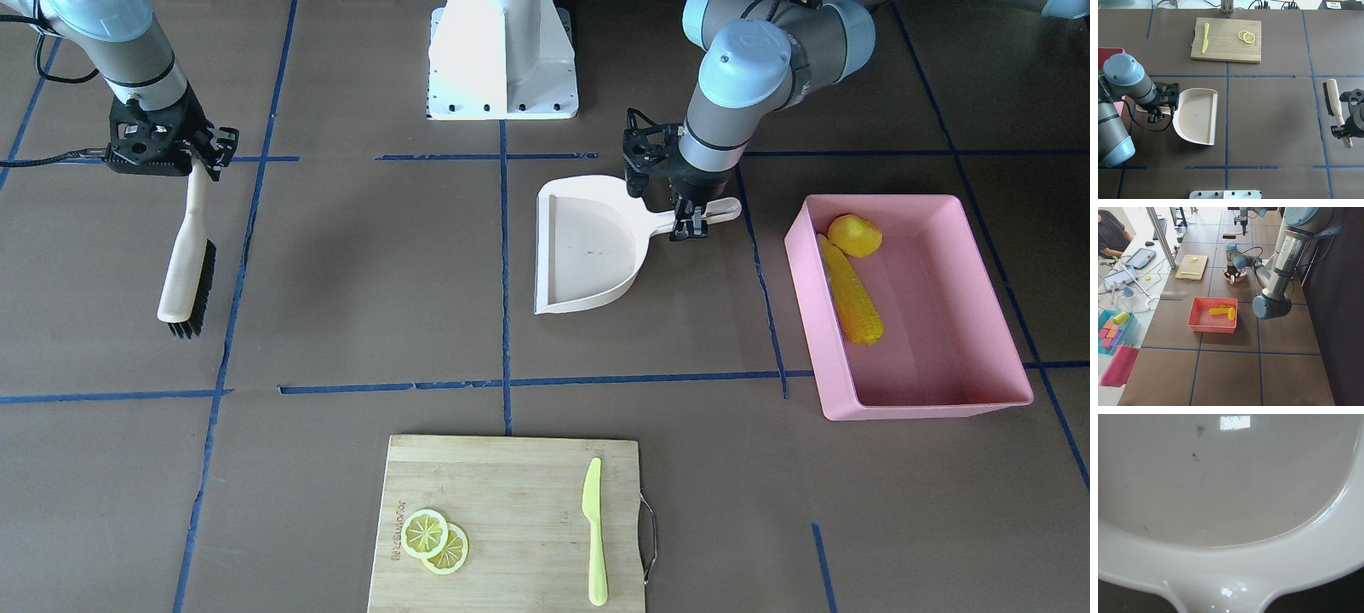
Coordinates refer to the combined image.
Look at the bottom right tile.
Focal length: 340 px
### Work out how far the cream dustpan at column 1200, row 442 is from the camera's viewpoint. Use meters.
0.213 meters

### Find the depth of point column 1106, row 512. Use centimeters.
20.4 centimeters

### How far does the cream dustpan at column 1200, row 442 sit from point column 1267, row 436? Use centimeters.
4.4 centimeters

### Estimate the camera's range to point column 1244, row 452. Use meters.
0.219 meters

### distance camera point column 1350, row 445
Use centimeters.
23.1 centimeters

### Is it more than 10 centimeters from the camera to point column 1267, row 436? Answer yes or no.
yes

